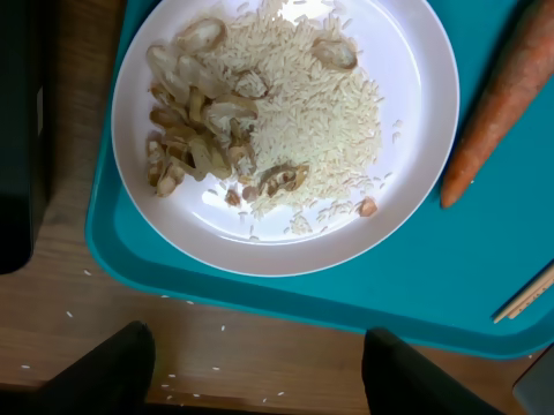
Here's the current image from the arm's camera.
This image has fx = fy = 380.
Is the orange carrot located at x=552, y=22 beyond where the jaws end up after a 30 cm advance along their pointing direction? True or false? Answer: false
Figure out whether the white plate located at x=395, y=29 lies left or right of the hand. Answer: right
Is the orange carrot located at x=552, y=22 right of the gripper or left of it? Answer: right
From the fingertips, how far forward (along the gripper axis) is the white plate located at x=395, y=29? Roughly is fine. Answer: 14 cm
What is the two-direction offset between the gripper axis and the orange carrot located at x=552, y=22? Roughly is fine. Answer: 14 cm right, 7 cm up
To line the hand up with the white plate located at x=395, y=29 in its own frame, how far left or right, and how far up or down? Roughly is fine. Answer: 7 cm right, 7 cm up
